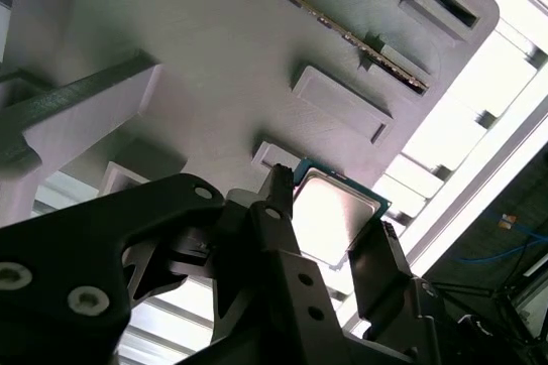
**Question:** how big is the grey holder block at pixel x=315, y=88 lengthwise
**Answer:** close to 5.7 cm

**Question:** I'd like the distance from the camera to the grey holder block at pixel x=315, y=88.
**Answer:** Roughly 21.2 cm.

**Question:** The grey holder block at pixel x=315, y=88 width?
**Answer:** My estimate is 1.7 cm.

